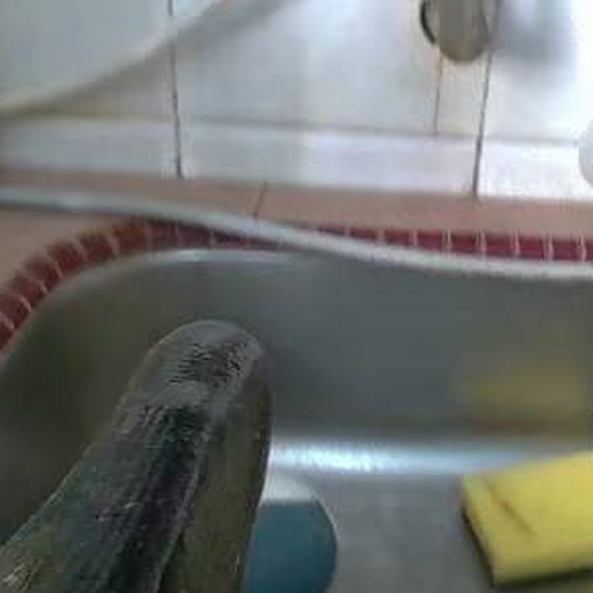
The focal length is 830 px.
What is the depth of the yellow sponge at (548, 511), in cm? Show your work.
True size ≈ 6.7 cm
Edges: (538, 462), (562, 574)
Size in the image = sqrt((562 - 538)^2 + (574 - 462)^2) = 115 px
Distance from the camera = focal length * true size / size in the image = 830 * 6.7 / 115 = 48.4 cm
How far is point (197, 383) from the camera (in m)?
0.082
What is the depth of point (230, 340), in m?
0.099
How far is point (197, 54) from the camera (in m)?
0.481
